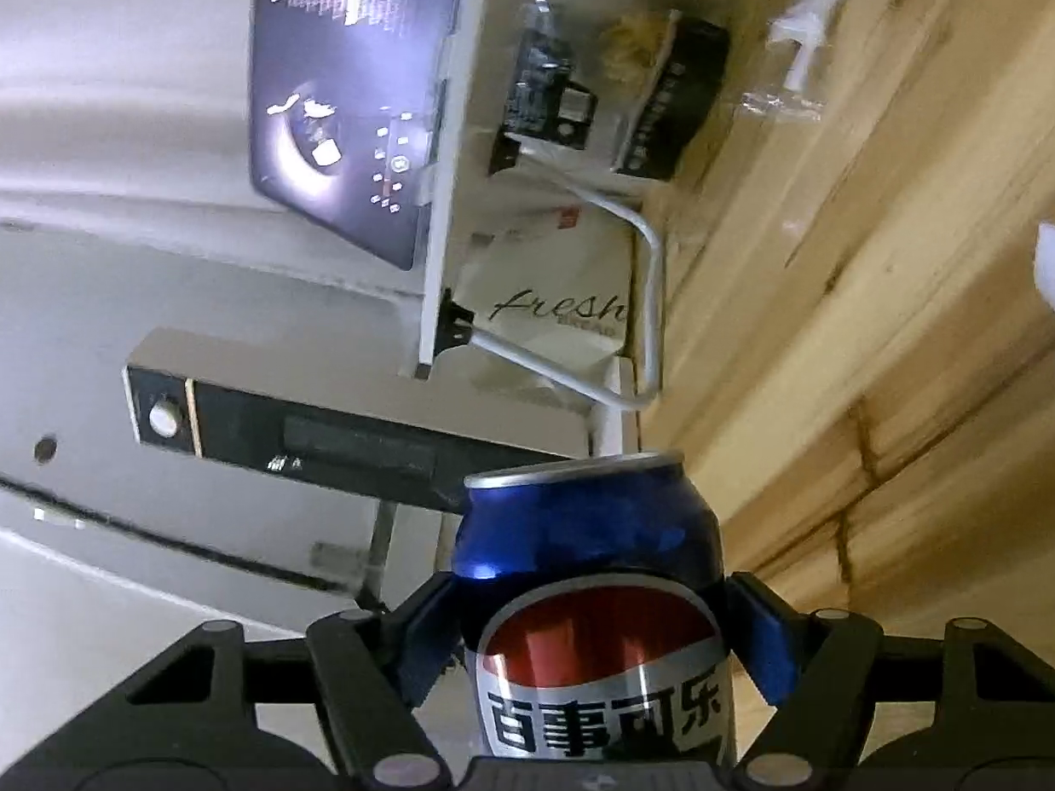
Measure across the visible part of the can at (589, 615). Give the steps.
Physical size ≈ 5.2 cm
Edges: (462, 624), (721, 606)
Apparent size = √((721 − 462)² + (624 − 606)²) = 260 px
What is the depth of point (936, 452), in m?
0.199
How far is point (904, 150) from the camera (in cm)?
24.0
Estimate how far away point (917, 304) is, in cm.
22.3
